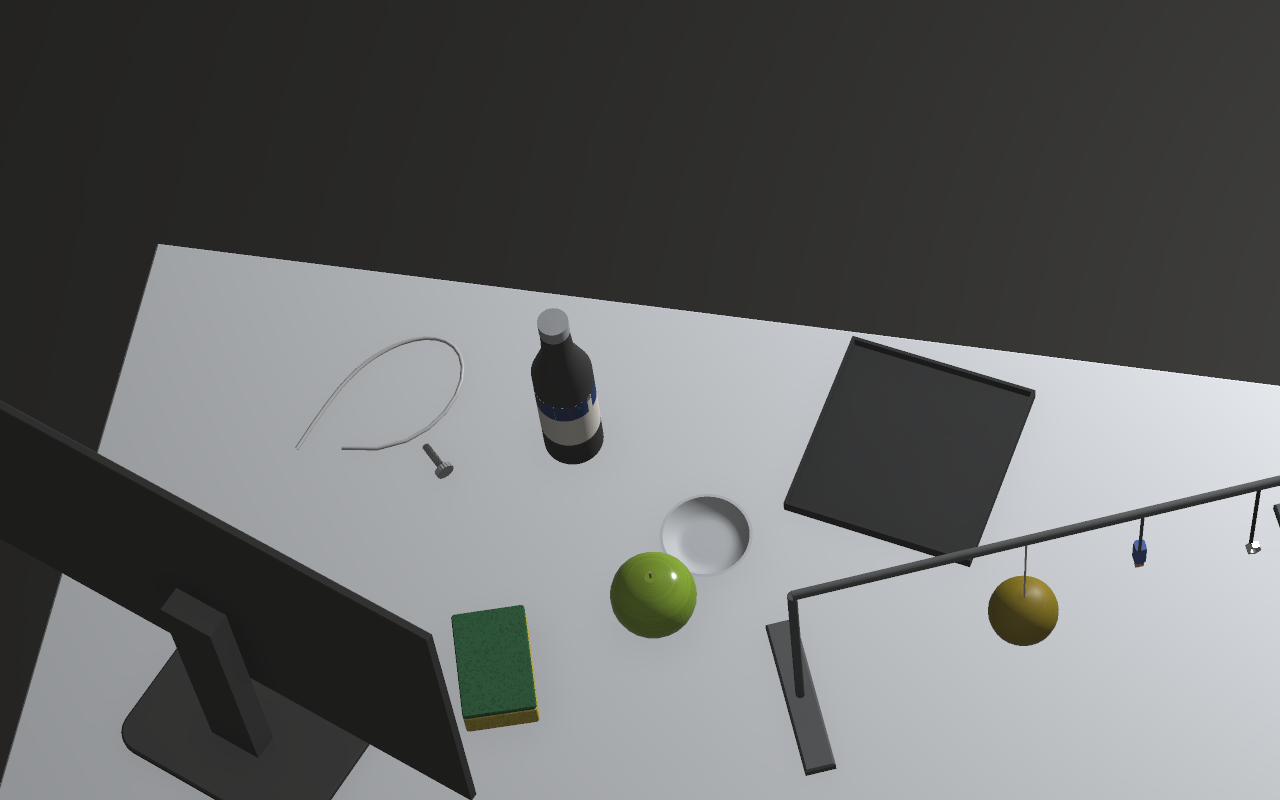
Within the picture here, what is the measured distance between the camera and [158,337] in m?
3.852

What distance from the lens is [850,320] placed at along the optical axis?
15.919 ft

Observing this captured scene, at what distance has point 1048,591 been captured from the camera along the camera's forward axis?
353.3cm

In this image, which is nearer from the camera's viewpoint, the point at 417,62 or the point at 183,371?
the point at 183,371

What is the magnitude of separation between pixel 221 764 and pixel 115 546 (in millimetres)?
305

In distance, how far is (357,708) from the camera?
3.387 meters

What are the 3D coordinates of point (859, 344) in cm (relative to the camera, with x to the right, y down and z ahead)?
(22.1, -5.6, 378.0)

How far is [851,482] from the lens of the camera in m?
3.709

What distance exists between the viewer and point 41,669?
144.73 inches

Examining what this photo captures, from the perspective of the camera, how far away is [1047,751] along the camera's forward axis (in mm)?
3557

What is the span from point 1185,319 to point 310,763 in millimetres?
1652

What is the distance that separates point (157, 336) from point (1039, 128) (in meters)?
1.548

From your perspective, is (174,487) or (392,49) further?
(392,49)

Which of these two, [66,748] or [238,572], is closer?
[238,572]

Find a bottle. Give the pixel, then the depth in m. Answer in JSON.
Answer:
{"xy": [565, 393], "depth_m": 3.622}

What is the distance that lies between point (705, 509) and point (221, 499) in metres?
0.486

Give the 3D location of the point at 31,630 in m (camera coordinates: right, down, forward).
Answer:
(-0.765, 0.290, 4.719)

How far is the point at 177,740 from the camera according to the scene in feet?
11.867
